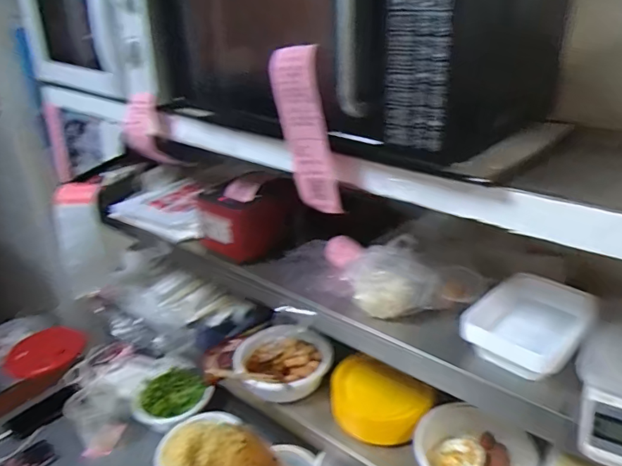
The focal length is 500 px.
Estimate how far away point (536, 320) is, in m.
0.616
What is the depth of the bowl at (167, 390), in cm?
108.9
